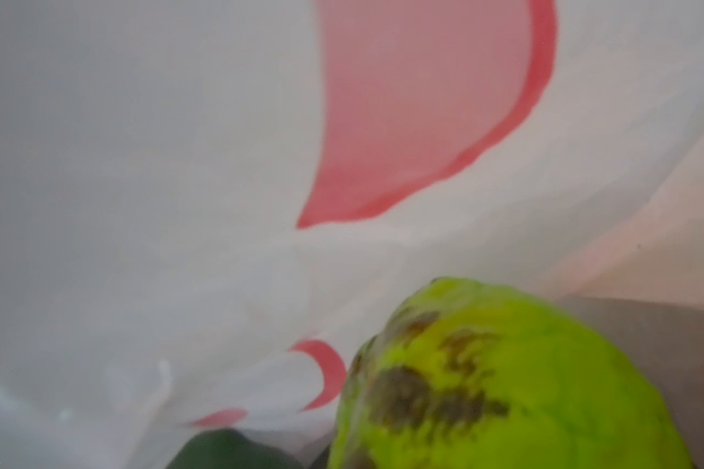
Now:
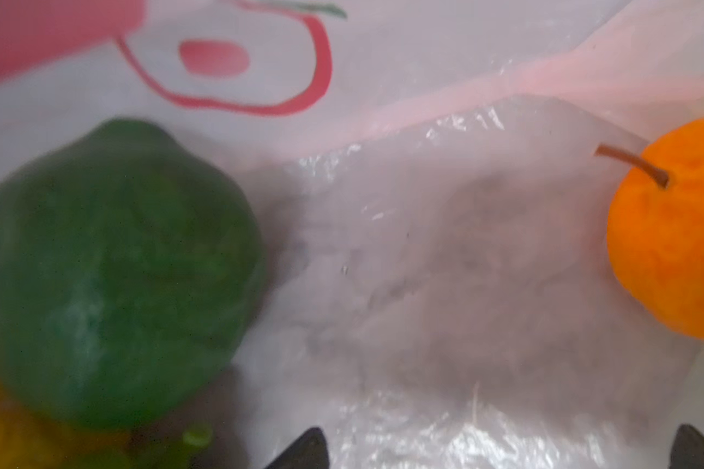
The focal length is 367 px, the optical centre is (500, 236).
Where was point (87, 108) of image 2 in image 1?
[200, 385]
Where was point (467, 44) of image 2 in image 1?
[498, 236]
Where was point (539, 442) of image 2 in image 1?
out of view
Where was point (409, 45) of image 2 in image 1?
[438, 255]
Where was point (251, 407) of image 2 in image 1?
out of view
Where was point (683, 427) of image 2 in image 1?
moved
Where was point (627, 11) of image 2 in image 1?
[690, 130]
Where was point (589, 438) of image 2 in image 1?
out of view
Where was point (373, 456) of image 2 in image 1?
out of view
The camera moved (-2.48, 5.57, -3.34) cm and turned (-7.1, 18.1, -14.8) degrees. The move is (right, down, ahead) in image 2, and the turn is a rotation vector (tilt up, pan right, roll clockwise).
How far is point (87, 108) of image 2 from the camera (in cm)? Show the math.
Match in image 1: (200, 385)
Lens distortion: small, but non-square pixels can throw off triangulation
Depth by eye ≈ 16.2 cm
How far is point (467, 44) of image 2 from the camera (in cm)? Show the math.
Match in image 1: (498, 236)
Lens distortion: small, but non-square pixels can throw off triangulation
Depth by eye ≈ 15.7 cm
